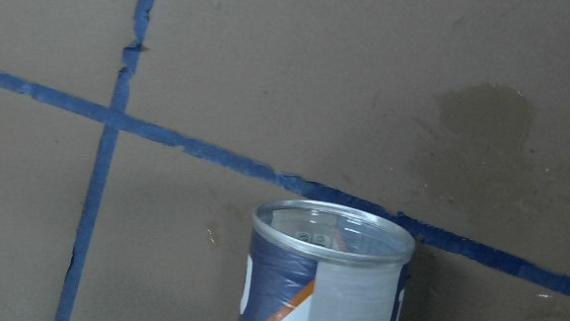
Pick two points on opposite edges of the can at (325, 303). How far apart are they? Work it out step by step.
Actual size ≈ 6.9 cm
Endpoints: (243, 291), (397, 315)
Size in pixels = √((397 − 243)² + (315 − 291)²) = 156 px
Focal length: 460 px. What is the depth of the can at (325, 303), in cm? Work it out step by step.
Distance from the camera = focal length × actual size / size in pixels = 460 × 6.9 / 156 = 20.3 cm
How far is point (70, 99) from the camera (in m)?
0.278
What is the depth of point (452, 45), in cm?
23.1
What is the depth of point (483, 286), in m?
0.240
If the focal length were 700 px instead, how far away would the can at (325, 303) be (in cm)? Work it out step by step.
Distance from the camera = focal length × actual size / size in pixels = 700 × 6.9 / 156 = 31.0 cm
